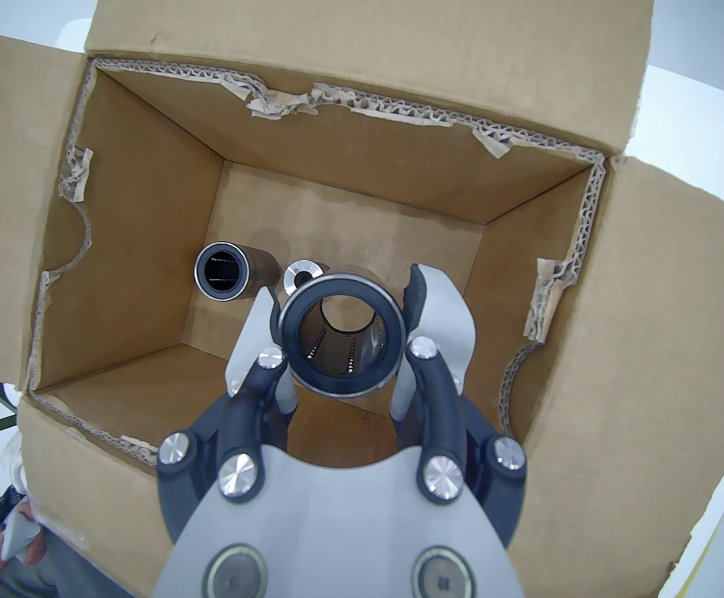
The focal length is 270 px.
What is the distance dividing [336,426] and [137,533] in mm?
152

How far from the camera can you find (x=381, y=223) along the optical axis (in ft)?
0.901

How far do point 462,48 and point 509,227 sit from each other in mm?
127

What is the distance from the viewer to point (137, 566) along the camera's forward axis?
15.9 centimetres

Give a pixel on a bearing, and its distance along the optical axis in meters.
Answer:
(343, 387), 0.099 meters

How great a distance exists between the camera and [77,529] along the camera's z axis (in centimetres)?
16.6

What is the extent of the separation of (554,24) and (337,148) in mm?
132

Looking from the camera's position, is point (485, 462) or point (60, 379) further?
point (60, 379)

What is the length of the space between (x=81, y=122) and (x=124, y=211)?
2.58 inches

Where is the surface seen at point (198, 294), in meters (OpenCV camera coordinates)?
(-0.188, -0.004, 0.299)

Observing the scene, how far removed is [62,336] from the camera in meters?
0.173

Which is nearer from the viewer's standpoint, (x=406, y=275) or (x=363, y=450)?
(x=363, y=450)

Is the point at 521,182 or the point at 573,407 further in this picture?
the point at 521,182

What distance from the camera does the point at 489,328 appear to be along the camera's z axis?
0.640 ft

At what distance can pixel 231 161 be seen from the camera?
28.2 cm

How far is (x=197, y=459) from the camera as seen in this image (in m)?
0.068

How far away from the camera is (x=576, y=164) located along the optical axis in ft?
0.403

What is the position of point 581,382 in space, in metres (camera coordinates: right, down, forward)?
(0.102, 0.039, 0.124)
